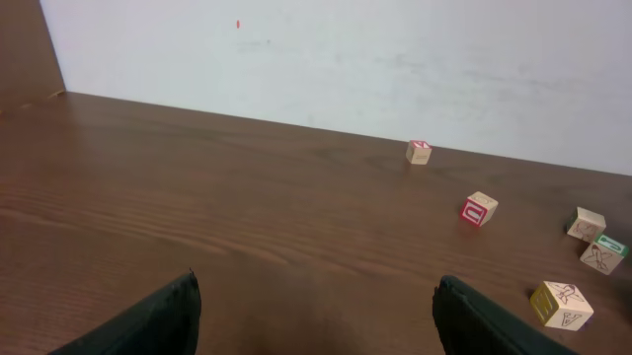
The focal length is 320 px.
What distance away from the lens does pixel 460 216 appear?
0.426m

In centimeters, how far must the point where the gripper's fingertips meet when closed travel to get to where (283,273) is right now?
22.7

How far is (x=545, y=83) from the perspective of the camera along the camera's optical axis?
53.3cm

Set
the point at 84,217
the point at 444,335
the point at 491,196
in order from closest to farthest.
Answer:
the point at 444,335 < the point at 84,217 < the point at 491,196

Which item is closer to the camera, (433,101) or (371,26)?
(371,26)

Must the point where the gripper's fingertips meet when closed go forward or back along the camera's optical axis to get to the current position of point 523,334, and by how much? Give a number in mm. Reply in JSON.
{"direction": "back", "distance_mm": 35}

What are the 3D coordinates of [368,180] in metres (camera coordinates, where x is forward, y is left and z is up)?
(0.477, -0.075, -0.004)

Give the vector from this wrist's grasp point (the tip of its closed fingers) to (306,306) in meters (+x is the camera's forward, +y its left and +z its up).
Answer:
(0.189, 0.009, -0.080)

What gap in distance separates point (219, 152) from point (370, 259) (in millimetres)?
293

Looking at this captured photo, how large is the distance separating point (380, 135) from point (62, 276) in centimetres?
50.8

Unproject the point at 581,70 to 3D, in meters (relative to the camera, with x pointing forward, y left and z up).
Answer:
(0.518, -0.429, 0.177)

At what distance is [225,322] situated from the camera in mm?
262

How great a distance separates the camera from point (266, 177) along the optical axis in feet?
1.489

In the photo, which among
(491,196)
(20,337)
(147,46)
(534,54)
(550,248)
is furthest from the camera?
(147,46)

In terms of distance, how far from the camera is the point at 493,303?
0.074 meters

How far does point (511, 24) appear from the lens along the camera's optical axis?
49.7 cm

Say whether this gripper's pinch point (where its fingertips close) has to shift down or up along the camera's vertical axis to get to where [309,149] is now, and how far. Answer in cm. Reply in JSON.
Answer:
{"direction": "up", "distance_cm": 8.3}

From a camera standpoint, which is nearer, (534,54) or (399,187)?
(399,187)

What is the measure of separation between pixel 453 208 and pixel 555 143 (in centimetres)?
30.5

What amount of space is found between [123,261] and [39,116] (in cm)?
41.4

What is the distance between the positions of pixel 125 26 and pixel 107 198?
362mm

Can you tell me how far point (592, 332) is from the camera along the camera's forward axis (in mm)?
294

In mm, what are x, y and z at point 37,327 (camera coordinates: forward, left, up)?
(242, 214, -114)

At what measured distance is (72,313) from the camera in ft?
0.833

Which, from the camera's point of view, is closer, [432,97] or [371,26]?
[371,26]

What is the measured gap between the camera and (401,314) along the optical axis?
0.288 meters

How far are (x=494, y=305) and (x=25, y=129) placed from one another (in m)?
0.662
